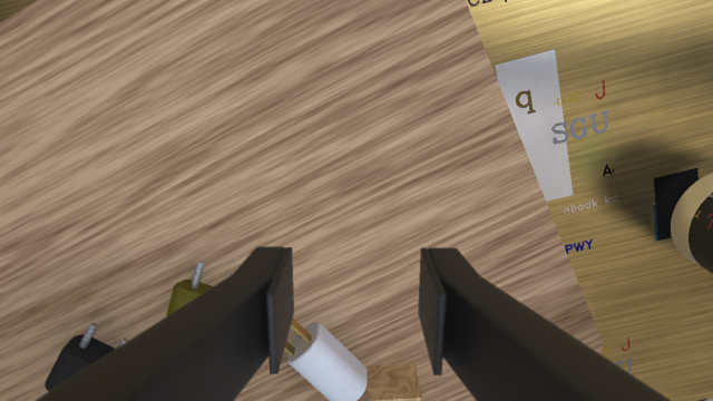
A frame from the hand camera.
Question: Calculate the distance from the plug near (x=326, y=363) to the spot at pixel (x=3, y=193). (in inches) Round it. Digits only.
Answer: 8

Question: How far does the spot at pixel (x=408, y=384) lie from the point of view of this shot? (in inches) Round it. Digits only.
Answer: 11

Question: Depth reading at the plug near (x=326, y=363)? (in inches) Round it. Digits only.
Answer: 10

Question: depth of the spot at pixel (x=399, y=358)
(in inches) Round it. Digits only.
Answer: 11

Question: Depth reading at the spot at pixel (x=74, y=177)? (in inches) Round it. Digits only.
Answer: 10

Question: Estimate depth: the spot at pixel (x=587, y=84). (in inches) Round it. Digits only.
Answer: 10

